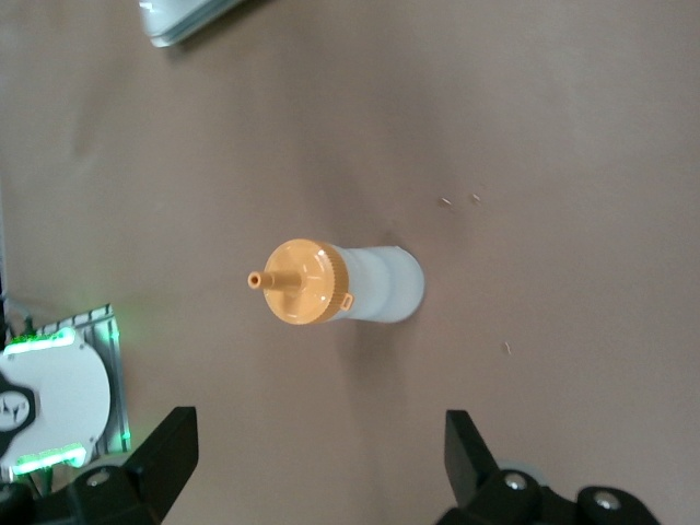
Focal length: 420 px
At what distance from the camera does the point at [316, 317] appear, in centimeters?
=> Relative to the camera, the point at [316, 317] sits at a depth of 25.3 cm.
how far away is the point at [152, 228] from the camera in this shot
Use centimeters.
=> The z-distance from the camera to the point at [152, 228] is 55.3 cm.
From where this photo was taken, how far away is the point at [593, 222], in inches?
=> In camera coordinates, the point at [593, 222] has a depth of 12.8 in.
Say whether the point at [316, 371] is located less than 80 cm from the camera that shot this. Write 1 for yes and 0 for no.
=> 1
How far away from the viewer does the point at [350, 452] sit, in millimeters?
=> The camera sees the point at [350, 452] at a depth of 404 mm.
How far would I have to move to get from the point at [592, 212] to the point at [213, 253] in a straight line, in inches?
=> Between the point at [592, 212] and the point at [213, 253], the distance is 15.4 in.
